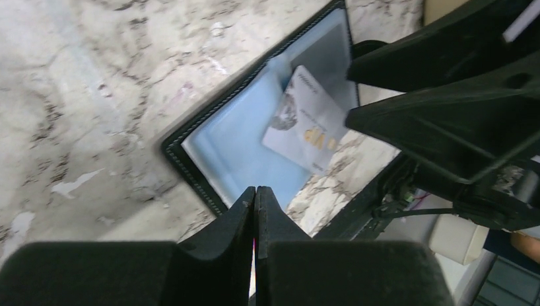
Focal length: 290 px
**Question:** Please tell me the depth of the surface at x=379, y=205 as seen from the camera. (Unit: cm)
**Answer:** About 37.2 centimeters from the camera.

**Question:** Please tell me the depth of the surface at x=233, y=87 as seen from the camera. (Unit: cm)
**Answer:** About 15.7 centimeters from the camera.

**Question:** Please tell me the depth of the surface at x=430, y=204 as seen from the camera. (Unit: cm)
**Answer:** About 54.5 centimeters from the camera.

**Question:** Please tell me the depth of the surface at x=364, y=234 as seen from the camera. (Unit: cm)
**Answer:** About 37.9 centimeters from the camera.

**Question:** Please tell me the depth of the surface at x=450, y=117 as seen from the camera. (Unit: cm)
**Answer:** About 15.3 centimeters from the camera.

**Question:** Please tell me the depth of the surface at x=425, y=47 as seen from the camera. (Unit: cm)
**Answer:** About 17.9 centimeters from the camera.

